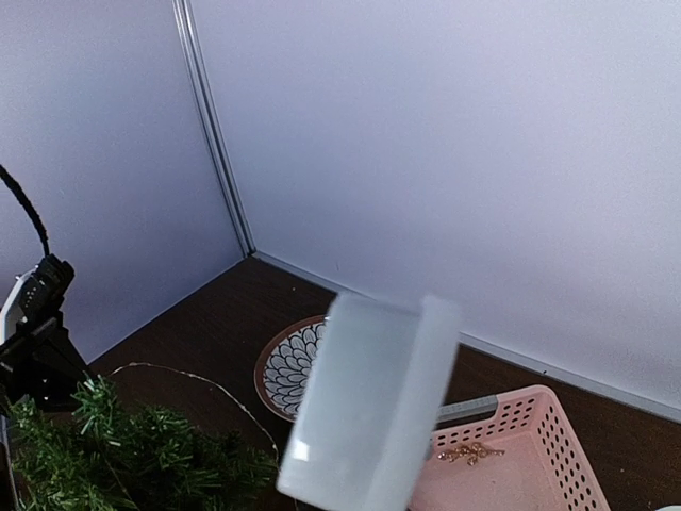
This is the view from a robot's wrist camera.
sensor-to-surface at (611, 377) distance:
15.5 inches
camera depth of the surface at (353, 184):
22.6 inches
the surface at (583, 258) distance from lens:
14.5 inches
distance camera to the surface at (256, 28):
21.2 inches
